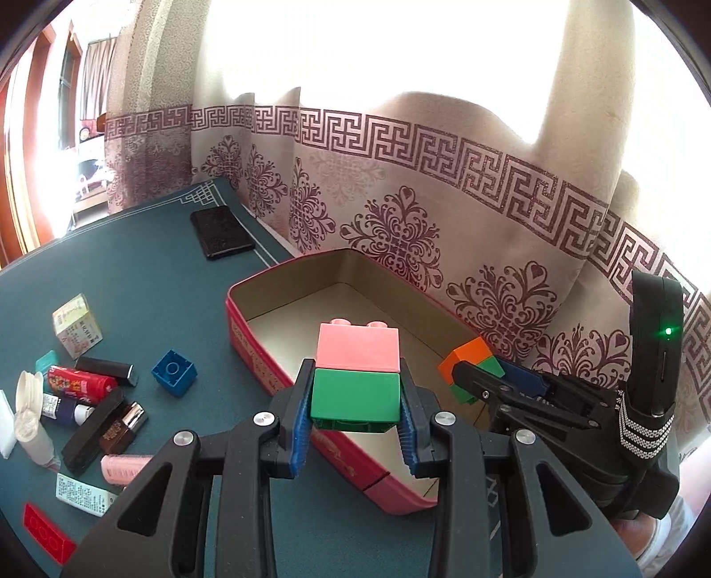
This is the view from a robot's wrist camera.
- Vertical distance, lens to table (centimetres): 23
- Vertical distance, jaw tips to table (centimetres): 12
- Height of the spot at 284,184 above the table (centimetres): 7
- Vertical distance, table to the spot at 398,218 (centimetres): 11
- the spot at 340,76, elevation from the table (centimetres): 26
